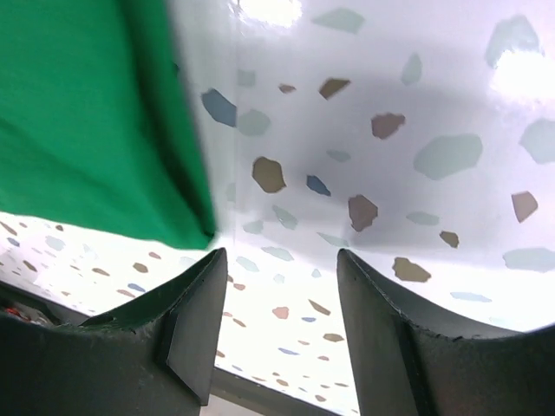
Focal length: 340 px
Is it the case that pixel (440, 125) lies farther from the camera than pixel (114, 157)? no
Quick one: depth of pixel (506, 82)? A rough figure will do. 9 centimetres
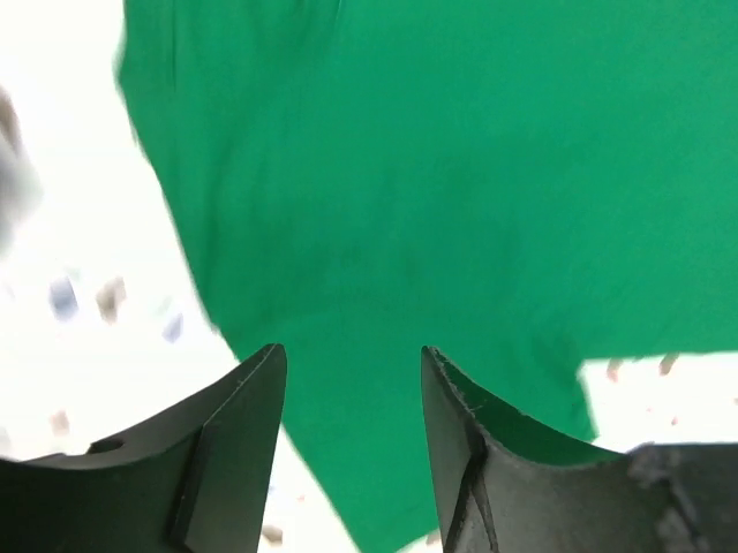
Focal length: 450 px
Is it the case that pixel (85, 113) lies farther from the camera than pixel (713, 280)? no
Quick one: depth of pixel (610, 158)? A rough figure will do. 25 centimetres
